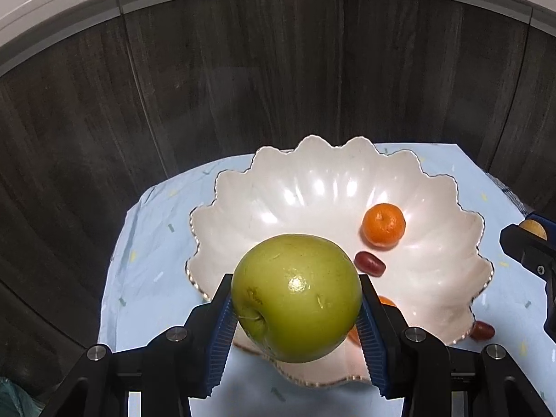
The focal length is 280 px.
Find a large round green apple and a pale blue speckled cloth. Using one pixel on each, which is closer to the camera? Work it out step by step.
Large round green apple: pixel (297, 297), depth ≈ 8.0 cm
Pale blue speckled cloth: pixel (152, 246), depth ≈ 30.7 cm
Compare the depths: 8.0 < 30.7
Closer: large round green apple
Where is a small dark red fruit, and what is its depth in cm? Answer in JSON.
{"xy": [369, 262], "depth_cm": 26.7}
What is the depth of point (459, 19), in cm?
33.0
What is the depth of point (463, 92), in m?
0.405
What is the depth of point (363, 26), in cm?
48.5
